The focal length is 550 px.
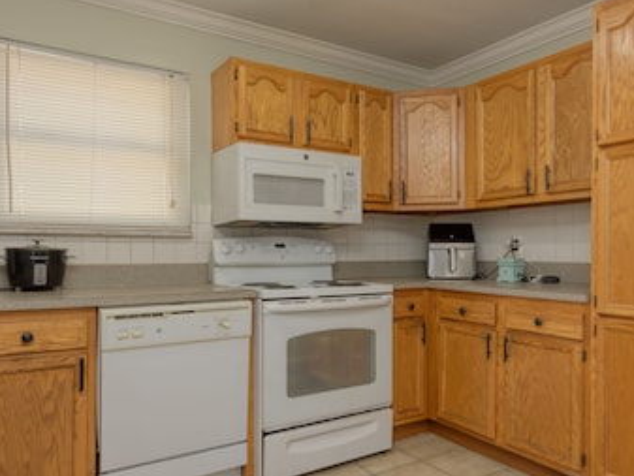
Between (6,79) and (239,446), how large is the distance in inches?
79.6

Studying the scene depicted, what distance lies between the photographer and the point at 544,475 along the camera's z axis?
251 centimetres

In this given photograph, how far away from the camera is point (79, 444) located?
7.10 ft

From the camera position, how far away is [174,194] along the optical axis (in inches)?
121

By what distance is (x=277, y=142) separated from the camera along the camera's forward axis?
304cm

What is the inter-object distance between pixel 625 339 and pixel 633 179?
64cm

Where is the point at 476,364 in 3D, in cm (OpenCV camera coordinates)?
(87, 68, 287)

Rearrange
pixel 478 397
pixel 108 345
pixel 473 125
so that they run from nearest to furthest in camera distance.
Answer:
pixel 108 345, pixel 478 397, pixel 473 125

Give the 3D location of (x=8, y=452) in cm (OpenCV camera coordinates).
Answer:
(-114, 80, 204)

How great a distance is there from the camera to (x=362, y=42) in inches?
141

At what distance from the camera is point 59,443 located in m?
2.13

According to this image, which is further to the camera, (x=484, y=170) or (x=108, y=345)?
(x=484, y=170)

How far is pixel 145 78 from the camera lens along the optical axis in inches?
119

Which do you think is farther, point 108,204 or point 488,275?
point 488,275

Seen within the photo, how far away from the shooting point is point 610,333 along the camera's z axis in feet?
7.13

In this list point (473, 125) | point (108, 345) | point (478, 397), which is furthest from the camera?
point (473, 125)

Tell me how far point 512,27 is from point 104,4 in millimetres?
2288

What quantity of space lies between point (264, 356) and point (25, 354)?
0.96 m

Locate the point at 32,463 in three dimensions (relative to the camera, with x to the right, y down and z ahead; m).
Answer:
(-1.07, 0.86, 2.08)

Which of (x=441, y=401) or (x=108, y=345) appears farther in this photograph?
(x=441, y=401)

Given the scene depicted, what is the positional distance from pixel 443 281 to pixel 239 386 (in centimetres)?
146

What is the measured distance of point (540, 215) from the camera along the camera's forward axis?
3.26m

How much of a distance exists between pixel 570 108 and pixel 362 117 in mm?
1186
